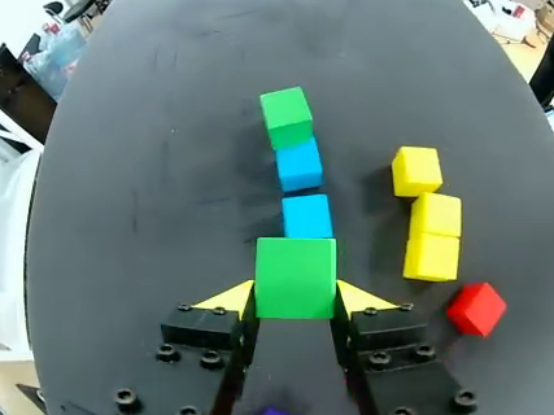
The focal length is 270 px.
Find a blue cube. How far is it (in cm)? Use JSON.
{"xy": [305, 213], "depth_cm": 18.3}
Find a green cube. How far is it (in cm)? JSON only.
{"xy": [295, 266], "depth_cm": 10.4}
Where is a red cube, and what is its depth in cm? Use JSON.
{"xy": [476, 310], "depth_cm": 14.6}
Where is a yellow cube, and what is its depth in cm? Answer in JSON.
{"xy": [415, 167], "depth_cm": 19.1}
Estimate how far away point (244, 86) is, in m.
0.27
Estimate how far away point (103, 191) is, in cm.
23.0
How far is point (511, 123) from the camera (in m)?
0.24
